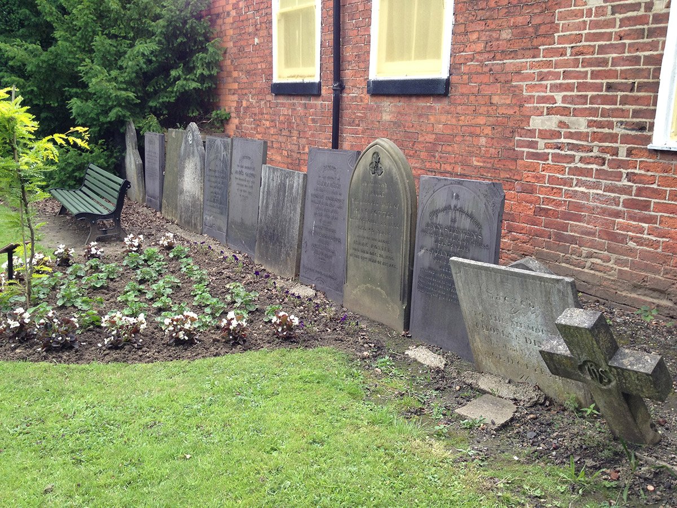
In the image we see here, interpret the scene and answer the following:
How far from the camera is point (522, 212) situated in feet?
20.1

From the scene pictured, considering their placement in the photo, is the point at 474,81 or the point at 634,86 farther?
the point at 474,81

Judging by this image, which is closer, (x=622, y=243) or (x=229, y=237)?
(x=622, y=243)

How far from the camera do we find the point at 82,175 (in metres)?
11.8

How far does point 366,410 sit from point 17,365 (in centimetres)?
273

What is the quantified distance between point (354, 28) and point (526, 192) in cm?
361

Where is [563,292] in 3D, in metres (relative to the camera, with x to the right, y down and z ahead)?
(1.37, 0.23, 3.69)

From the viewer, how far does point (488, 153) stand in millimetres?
6438

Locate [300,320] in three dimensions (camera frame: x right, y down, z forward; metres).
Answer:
(-0.35, 0.62, 5.64)

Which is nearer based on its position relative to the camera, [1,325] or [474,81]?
[1,325]

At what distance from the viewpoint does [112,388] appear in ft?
14.1

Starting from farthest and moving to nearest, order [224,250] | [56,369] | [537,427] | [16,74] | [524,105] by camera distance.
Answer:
[16,74] → [224,250] → [524,105] → [56,369] → [537,427]

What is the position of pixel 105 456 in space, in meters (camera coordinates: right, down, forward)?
(-1.33, 1.15, 3.46)

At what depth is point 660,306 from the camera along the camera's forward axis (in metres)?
5.00

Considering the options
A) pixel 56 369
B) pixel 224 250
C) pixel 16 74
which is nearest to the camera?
pixel 56 369

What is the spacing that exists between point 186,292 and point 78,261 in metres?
1.92

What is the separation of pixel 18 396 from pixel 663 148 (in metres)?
5.13

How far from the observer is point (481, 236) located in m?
4.52

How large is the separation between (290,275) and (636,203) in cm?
359

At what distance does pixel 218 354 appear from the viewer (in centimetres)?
499

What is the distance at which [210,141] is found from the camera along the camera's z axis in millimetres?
8859

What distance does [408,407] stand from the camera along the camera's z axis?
405 centimetres

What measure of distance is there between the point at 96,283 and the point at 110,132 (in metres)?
7.03
